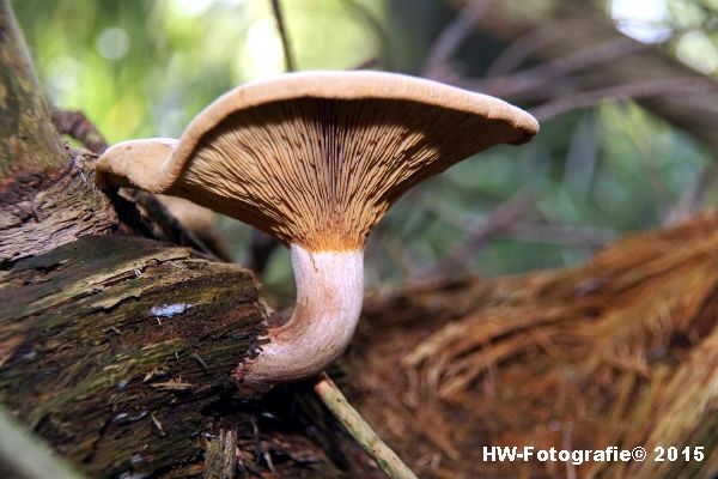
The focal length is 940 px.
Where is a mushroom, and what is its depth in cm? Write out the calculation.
Location: (316, 180)
Opposite edges: (104, 187), (499, 101)
Span in pixels = sqrt((499 - 104)^2 + (187 - 101)^2) = 404 px
Actual span: about 8.1 cm
Distance = focal length * actual span / span in pixels = 940 * 8.1 / 404 = 18.8 cm
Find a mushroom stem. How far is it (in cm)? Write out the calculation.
Location: (312, 317)
Opposite edges: (273, 382), (354, 249)
Span in pixels = sqrt((354 - 273)^2 + (382 - 249)^2) = 156 px
Actual span: about 3.3 cm
Distance = focal length * actual span / span in pixels = 940 * 3.3 / 156 = 19.9 cm
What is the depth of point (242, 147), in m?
0.181
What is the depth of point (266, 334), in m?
0.199
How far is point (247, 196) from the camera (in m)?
0.196
